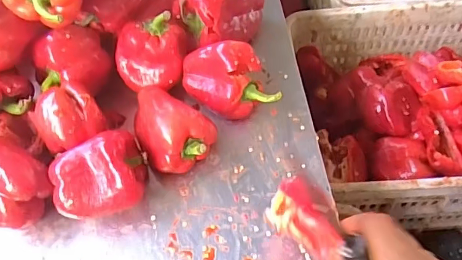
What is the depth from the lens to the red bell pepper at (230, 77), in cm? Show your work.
Opposite edges: (203, 46), (248, 116)
Real span parallel to the image plane ≈ 10.3 cm
Span in pixels = √((248 - 203)² + (116 - 46)²) = 83 px
Focal length ≈ 450 px
Depth = focal length · real span / span in pixels = 450 · 10.3 / 83 = 55.8 cm
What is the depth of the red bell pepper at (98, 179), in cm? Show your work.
Opposite edges: (48, 173), (147, 173)
Real span parallel to the image plane ≈ 10.8 cm
Span in pixels = 147 - 48 = 99 px
Depth = focal length · real span / span in pixels = 450 · 10.8 / 99 = 49.1 cm
